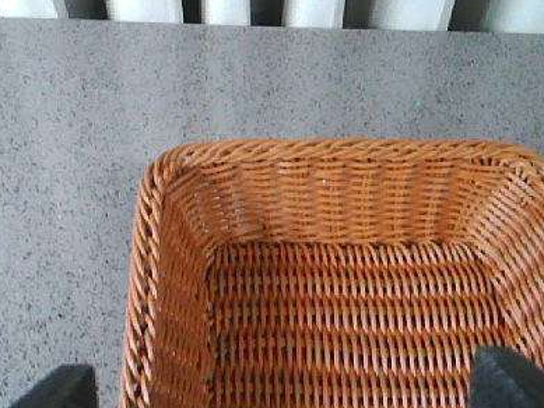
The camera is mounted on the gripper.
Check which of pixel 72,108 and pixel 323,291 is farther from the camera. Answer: pixel 72,108
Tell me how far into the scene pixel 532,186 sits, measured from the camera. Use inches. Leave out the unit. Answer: 15.8
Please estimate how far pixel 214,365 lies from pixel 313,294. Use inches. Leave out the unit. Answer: 2.8
